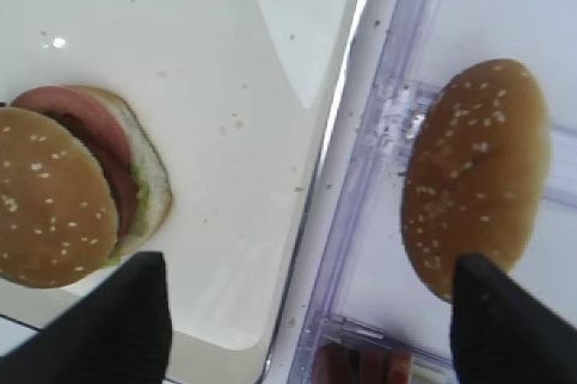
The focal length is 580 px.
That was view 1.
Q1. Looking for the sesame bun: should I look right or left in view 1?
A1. right

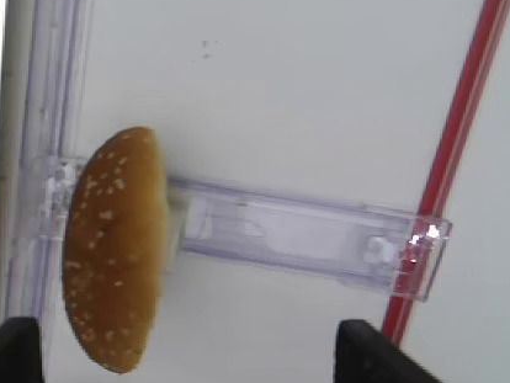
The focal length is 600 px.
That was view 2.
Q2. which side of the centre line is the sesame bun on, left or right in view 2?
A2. left

